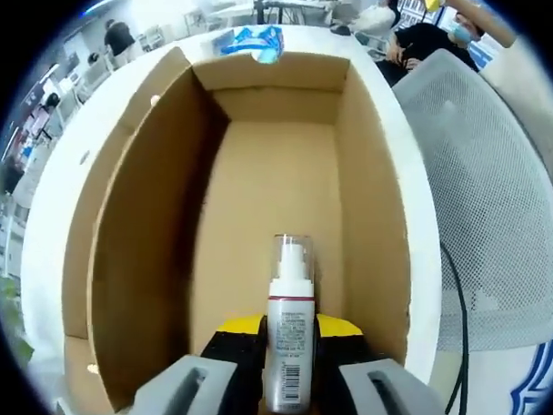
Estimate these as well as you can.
> Estimate how far from the lens the small white spray bottle at (289, 340) is. Use a full sentence.
The camera's distance to the small white spray bottle at (289, 340) comes out to 8.4cm.
> The surface at (331, 117) or the surface at (381, 149), which one's closer? Use a full sentence.
The surface at (381, 149) and the surface at (331, 117) differ in depth, and the closer of them is the surface at (381, 149).
> Depth ordering question: the surface at (173, 310) in front of the surface at (404, 133) relative to the camera? Return a boolean.
True
> Work out how far the surface at (282, 287) is from the camera's viewpoint. Use a full sentence.
The surface at (282, 287) has a depth from the camera of 10.6cm.
> How far off is the surface at (404, 133) from the small white spray bottle at (289, 340)? Use a full sentence.
From the small white spray bottle at (289, 340) to the surface at (404, 133) it is 28.2cm.
> Is the surface at (436, 176) less than 10cm from the camera? Return a boolean.
False
> From where this photo was taken, how far away is the surface at (272, 310)? Use a full sentence.
The camera sees the surface at (272, 310) at a depth of 9.8cm.
> Q: distance between the surface at (436, 176) and the surface at (282, 287)? Use a full sentence.
The Euclidean distance from the surface at (436, 176) to the surface at (282, 287) measures 24.9cm.
